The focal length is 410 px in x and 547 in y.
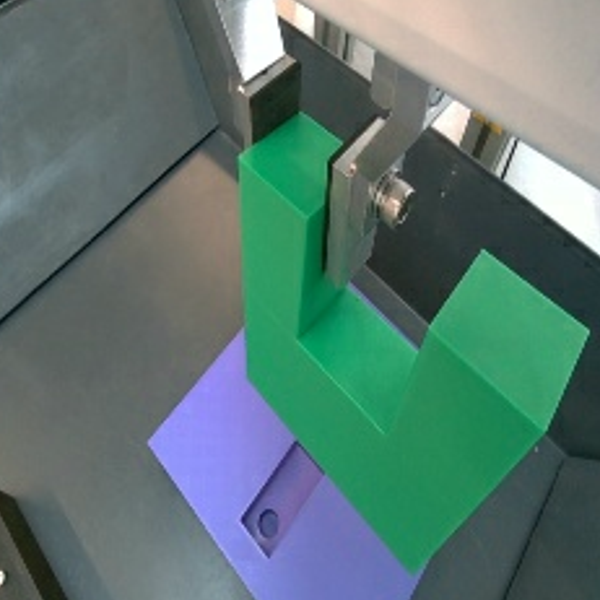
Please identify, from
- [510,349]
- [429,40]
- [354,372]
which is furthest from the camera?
[354,372]

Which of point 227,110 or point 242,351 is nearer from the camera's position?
point 242,351

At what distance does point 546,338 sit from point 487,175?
299 millimetres

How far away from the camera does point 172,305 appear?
18.81 inches

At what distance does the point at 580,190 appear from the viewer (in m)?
0.581

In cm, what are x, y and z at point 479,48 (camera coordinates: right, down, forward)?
(2.9, -3.0, 6.6)

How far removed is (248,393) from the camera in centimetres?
38.2

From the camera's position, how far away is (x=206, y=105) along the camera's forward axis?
58.2cm

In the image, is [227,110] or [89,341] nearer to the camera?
[89,341]

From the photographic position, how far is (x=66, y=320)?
463 millimetres

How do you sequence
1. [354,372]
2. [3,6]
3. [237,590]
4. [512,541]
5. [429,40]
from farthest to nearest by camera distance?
[3,6] → [512,541] → [237,590] → [354,372] → [429,40]

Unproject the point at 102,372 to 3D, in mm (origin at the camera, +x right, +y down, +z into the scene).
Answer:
(-220, 61, 440)

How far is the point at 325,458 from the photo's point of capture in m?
0.177

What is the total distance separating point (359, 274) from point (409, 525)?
36.7cm

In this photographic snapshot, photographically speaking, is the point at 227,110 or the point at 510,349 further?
the point at 227,110

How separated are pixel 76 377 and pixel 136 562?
0.167m

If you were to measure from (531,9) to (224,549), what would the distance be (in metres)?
0.340

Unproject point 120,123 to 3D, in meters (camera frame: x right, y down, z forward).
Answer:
(-0.234, -0.173, 0.520)

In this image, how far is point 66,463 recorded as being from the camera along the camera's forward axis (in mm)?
400

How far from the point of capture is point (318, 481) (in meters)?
0.373

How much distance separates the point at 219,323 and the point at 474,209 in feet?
0.935

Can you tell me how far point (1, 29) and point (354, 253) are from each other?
52.4 centimetres

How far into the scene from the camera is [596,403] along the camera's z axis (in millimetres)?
376
